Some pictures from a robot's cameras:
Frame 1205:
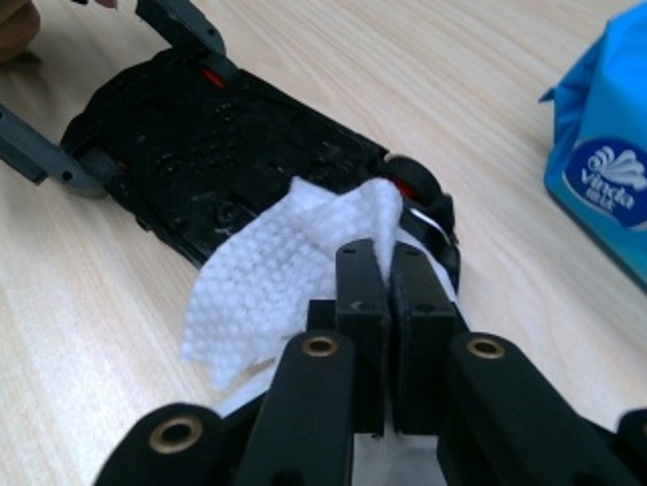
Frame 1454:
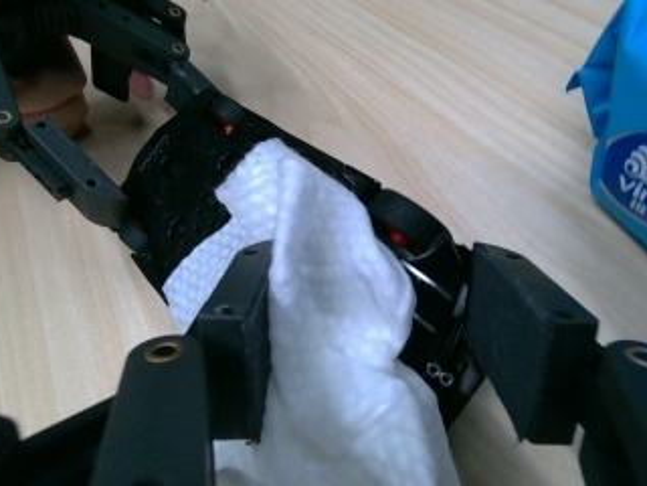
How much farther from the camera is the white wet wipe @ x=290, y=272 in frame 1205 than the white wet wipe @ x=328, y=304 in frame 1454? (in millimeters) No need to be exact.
24mm
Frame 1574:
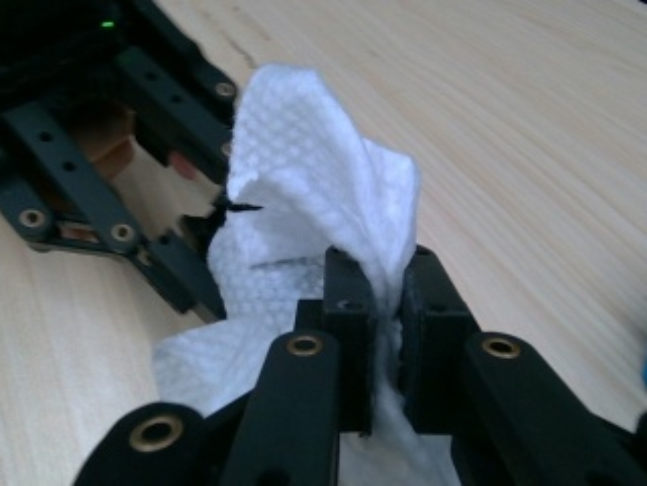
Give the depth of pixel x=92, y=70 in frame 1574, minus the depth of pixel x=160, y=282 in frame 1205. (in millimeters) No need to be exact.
-22mm
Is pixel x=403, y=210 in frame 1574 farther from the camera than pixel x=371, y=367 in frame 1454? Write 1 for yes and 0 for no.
1
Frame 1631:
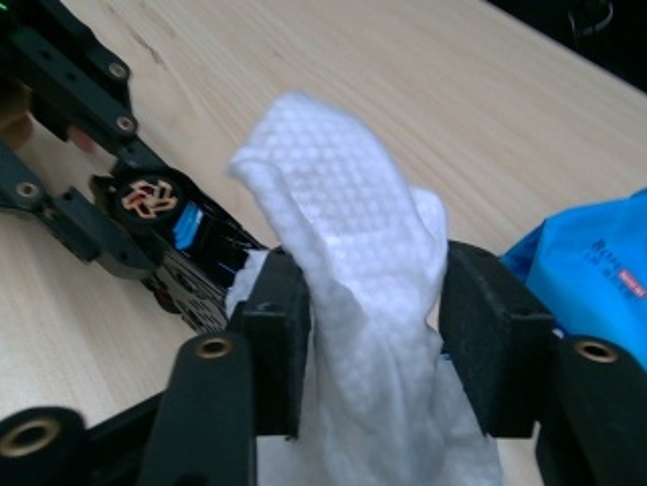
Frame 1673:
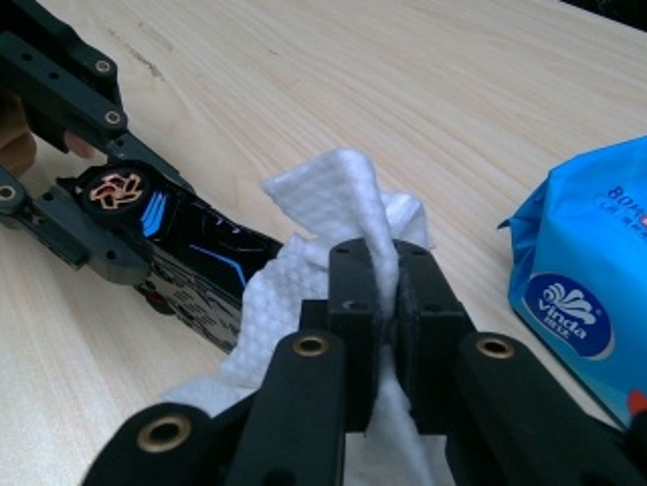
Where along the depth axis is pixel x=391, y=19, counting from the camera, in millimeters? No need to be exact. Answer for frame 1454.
226mm
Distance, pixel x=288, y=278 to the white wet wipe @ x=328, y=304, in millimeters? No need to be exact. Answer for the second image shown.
10mm
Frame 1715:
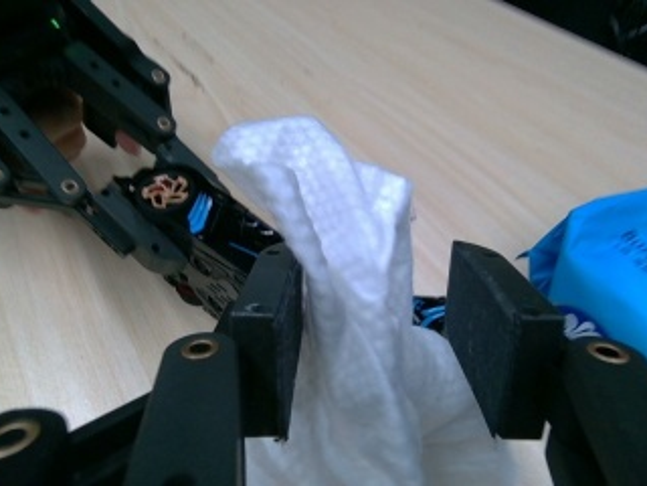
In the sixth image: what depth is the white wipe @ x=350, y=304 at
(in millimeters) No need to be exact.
92mm
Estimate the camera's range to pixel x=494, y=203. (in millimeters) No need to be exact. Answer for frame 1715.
259mm
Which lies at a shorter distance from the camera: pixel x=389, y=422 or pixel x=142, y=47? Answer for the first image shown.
pixel x=389, y=422
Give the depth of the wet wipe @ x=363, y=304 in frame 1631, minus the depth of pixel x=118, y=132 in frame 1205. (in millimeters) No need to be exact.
-66mm
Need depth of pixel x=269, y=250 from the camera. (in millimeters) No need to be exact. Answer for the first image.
114mm
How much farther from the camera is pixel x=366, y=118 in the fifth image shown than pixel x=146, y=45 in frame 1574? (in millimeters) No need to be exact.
129mm
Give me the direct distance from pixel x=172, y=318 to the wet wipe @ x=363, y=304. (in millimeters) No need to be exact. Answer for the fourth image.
126mm
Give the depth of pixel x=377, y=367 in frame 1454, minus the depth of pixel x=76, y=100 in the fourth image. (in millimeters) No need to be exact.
-78mm
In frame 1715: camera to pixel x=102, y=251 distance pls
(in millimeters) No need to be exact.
227mm
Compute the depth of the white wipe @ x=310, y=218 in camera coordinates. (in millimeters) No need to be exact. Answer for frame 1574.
99mm
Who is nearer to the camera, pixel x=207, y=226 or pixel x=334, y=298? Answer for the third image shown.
pixel x=334, y=298
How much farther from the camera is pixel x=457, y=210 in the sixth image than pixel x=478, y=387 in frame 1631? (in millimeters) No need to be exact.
174mm
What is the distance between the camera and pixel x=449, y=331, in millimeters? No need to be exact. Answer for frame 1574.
75mm
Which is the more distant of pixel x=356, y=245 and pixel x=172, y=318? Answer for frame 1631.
pixel x=172, y=318
